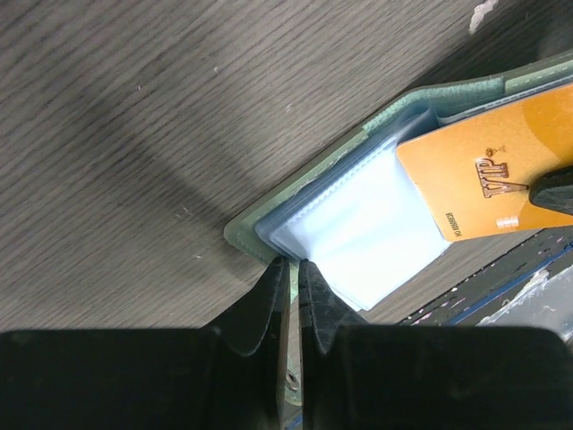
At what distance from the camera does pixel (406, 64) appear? Approx. 11.3 cm
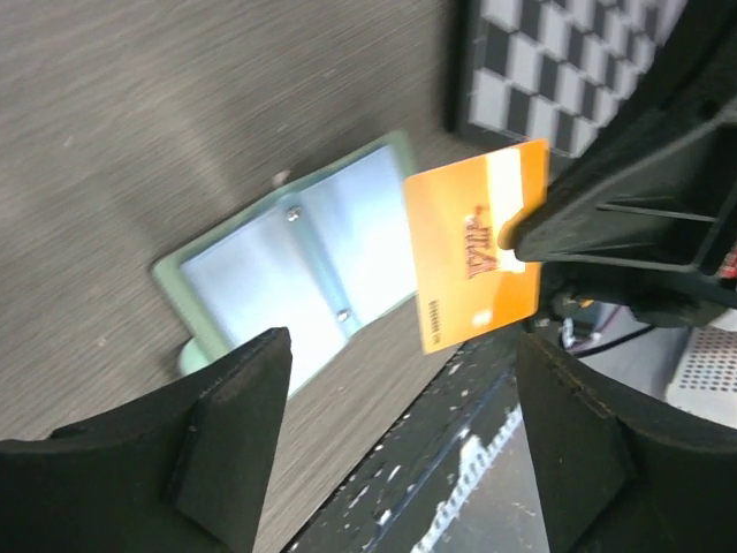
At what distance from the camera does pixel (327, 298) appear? Approx. 29.5 cm
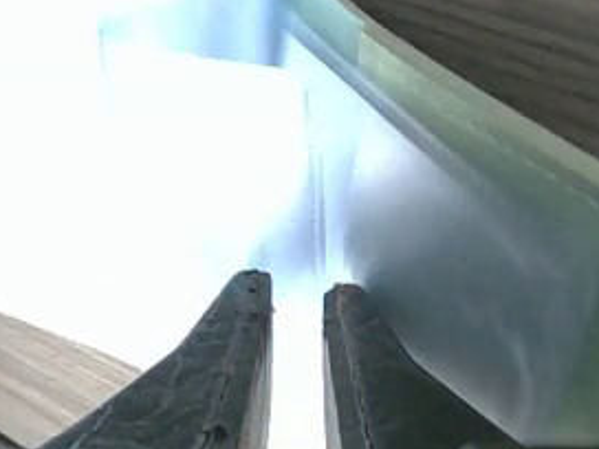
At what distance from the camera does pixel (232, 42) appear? Approx. 14.7 cm
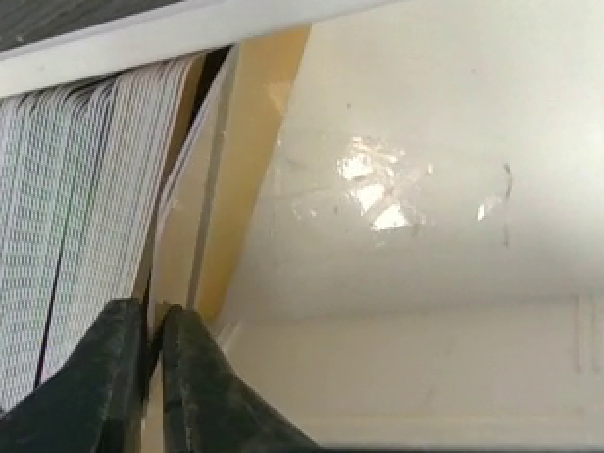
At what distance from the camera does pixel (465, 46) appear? Approx. 18.5 cm
